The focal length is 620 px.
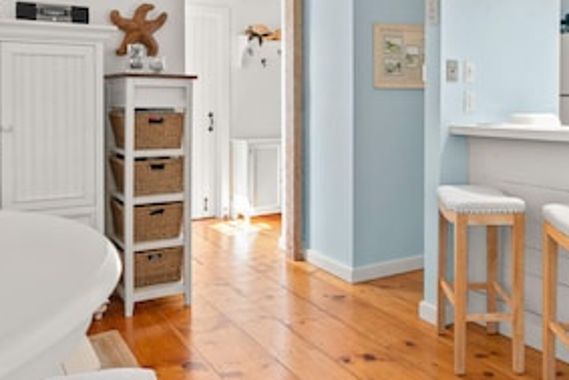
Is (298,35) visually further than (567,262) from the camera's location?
Yes

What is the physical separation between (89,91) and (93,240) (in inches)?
98.7

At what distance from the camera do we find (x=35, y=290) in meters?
0.65

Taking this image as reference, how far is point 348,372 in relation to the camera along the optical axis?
255 centimetres

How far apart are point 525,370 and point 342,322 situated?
3.04ft

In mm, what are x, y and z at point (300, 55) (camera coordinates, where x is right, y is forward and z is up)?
(121, 4162, 921)

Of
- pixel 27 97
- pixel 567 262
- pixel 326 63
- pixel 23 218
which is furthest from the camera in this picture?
pixel 326 63

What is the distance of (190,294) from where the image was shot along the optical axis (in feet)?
11.4

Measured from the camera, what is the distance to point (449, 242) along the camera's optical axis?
3.01 m

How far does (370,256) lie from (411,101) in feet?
3.32

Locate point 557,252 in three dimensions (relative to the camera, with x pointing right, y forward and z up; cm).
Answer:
(112, 245, -25)

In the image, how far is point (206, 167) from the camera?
5915mm

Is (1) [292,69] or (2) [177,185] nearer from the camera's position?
(2) [177,185]

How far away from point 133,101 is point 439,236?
5.48 feet

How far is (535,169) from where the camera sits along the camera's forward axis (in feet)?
8.54

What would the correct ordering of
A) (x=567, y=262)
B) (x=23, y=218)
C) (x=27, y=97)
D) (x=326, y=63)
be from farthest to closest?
1. (x=326, y=63)
2. (x=27, y=97)
3. (x=567, y=262)
4. (x=23, y=218)

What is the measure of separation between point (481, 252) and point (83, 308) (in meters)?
2.59

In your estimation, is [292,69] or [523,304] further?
[292,69]

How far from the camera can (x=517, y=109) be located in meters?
3.05

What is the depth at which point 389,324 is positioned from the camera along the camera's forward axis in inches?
121

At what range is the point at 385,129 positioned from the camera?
12.5 ft

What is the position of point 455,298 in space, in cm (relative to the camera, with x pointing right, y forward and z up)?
(71, 254, -44)

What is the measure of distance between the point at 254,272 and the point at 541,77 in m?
2.14
